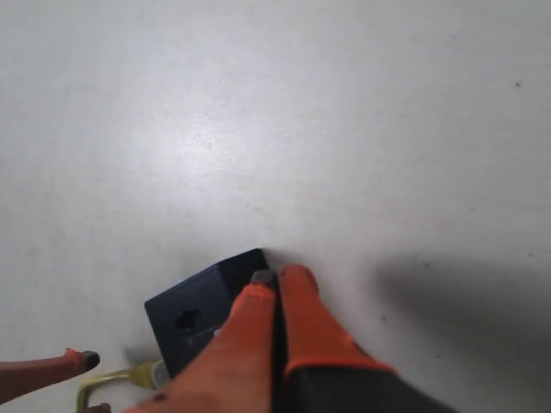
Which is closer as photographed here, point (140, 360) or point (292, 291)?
point (292, 291)

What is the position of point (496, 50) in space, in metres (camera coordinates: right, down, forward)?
(0.053, -0.033, 0.103)

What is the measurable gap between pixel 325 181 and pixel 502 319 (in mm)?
62

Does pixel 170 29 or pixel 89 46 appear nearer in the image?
pixel 170 29

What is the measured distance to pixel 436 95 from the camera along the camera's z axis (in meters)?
0.112

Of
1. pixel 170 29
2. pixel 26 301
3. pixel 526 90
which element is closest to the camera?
pixel 526 90

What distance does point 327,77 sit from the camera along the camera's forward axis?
5.19 inches

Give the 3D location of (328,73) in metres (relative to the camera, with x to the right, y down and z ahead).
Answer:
(0.017, -0.036, 0.131)

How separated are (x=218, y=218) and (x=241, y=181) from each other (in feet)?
0.070

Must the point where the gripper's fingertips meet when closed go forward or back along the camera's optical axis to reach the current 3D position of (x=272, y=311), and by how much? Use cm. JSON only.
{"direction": "back", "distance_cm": 2.7}

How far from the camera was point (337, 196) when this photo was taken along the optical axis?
0.135 metres

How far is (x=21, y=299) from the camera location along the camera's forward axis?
312mm

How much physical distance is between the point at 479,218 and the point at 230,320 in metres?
0.068

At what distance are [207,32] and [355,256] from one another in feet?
0.327

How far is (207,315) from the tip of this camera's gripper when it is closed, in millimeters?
33

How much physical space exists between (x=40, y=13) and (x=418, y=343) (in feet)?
0.833

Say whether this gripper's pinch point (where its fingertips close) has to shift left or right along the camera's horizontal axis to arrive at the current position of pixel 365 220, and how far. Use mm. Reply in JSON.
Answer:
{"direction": "right", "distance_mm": 26}

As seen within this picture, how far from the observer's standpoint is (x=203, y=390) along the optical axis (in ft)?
0.211

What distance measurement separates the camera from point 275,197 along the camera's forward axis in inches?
5.94

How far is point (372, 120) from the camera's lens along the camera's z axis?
12.4 cm

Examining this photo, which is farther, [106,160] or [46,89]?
[46,89]

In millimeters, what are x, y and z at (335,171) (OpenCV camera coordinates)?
(19, -5, 134)

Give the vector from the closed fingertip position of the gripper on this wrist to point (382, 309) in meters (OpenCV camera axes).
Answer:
(0.031, 0.003, 0.010)

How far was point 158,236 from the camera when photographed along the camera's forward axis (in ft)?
0.649

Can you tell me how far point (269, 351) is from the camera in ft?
0.257

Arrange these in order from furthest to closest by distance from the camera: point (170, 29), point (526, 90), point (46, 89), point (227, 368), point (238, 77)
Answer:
point (46, 89) > point (170, 29) > point (238, 77) > point (526, 90) > point (227, 368)

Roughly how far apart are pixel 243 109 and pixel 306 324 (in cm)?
9.1
